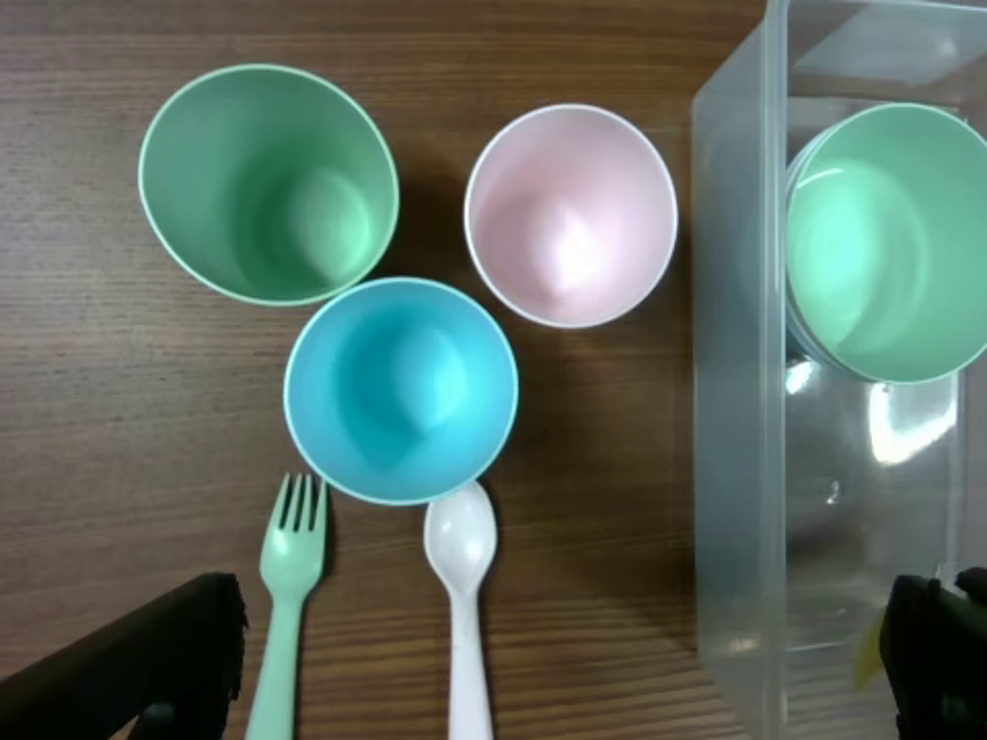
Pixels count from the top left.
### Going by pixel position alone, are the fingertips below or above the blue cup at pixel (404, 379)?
Below.

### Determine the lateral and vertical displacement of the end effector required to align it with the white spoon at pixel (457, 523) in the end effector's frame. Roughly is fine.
0.05 m left and 0.13 m down.

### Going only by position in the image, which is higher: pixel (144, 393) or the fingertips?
Pixel (144, 393).

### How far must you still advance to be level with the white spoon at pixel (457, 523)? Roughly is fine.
0.17 m forward.

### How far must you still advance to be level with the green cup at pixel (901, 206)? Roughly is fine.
0.26 m forward.

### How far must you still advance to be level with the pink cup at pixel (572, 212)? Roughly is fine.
0.24 m forward.

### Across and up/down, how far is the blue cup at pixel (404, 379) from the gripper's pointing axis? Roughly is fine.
0.07 m left and 0.06 m down.

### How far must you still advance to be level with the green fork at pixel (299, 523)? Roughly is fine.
0.16 m forward.

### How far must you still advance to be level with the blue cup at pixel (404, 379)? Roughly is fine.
0.20 m forward.

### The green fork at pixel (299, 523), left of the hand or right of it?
Left!

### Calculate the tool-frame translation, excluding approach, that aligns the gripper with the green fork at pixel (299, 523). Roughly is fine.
0.12 m left and 0.12 m down.

